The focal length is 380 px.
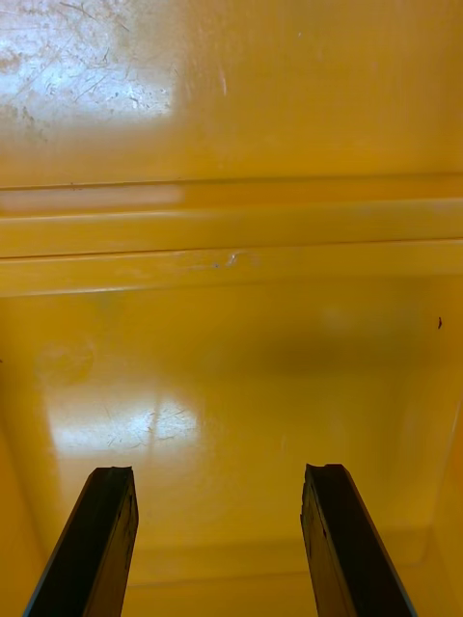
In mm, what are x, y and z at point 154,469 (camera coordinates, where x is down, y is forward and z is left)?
(118, 260, 46)

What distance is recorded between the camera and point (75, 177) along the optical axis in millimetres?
191

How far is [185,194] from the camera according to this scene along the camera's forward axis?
18.2cm

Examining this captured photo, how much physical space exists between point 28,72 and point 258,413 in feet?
0.74

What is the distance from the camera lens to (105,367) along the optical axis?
0.23 meters

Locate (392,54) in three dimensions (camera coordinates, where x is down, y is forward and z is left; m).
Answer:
(-0.116, 0.178, -0.081)

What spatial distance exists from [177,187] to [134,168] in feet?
0.08

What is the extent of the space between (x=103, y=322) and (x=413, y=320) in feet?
0.60

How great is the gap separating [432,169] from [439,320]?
9.0cm

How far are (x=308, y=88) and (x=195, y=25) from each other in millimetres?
59

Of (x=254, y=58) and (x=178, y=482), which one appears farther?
(x=178, y=482)

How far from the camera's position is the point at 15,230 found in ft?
0.45

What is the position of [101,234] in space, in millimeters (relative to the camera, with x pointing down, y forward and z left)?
(-24, 140, 45)

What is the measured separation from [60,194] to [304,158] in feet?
0.40

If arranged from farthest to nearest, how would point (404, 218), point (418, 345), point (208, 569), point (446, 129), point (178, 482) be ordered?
point (208, 569) → point (178, 482) → point (418, 345) → point (446, 129) → point (404, 218)

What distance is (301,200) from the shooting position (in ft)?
0.49

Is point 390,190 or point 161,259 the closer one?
point 161,259

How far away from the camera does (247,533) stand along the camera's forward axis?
0.940 feet

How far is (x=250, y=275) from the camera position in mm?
148

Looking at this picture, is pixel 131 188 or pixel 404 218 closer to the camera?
pixel 404 218

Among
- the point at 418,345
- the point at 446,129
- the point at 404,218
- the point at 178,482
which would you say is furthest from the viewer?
the point at 178,482

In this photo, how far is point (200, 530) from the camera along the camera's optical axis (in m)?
0.28

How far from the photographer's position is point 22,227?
13.7cm
